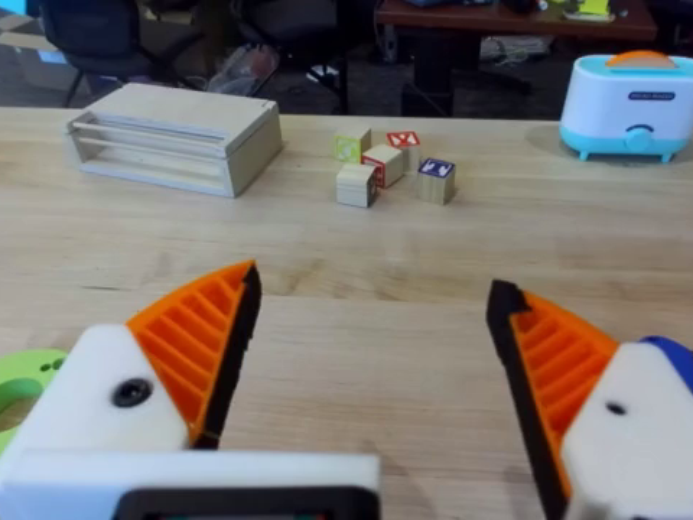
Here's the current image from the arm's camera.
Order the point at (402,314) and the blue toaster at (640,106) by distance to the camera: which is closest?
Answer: The point at (402,314).
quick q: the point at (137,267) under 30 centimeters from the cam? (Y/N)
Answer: N.
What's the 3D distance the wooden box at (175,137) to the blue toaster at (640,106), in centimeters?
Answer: 45.6 centimeters.
